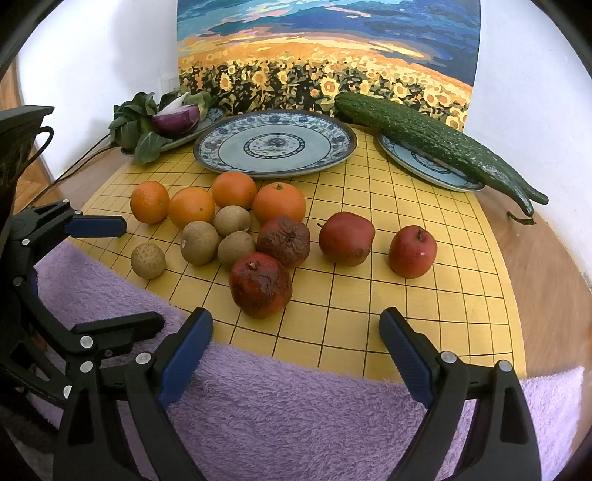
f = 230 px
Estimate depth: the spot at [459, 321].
11.4 centimetres.
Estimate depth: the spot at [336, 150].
22.0 centimetres.
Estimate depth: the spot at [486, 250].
15.0 centimetres.
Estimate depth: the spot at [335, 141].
23.4 centimetres.
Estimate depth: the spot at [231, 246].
12.5 centimetres.
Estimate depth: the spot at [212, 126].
24.2 centimetres.
